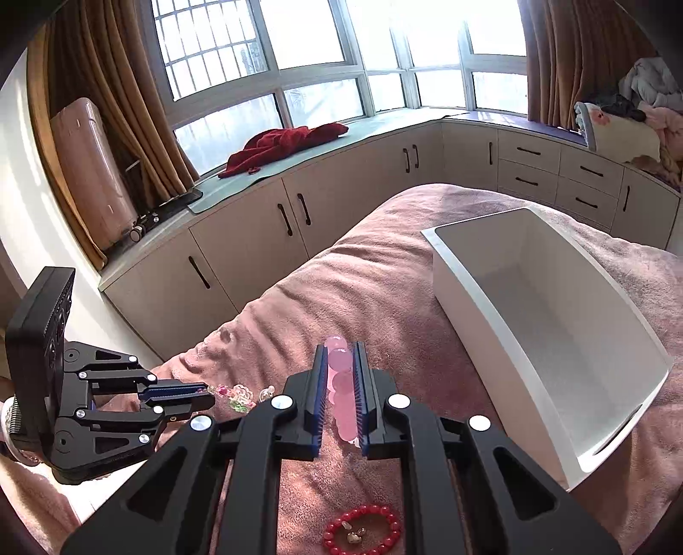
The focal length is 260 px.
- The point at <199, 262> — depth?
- roughly 753 millimeters
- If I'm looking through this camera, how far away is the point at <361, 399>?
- roughly 79 millimeters
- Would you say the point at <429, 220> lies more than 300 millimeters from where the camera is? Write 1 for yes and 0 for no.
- 1
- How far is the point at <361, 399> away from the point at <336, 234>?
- roughly 1038 millimeters
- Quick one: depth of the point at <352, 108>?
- roughly 1574 millimeters
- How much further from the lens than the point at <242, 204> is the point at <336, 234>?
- roughly 313 millimeters
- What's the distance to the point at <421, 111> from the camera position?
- roughly 1526 millimeters
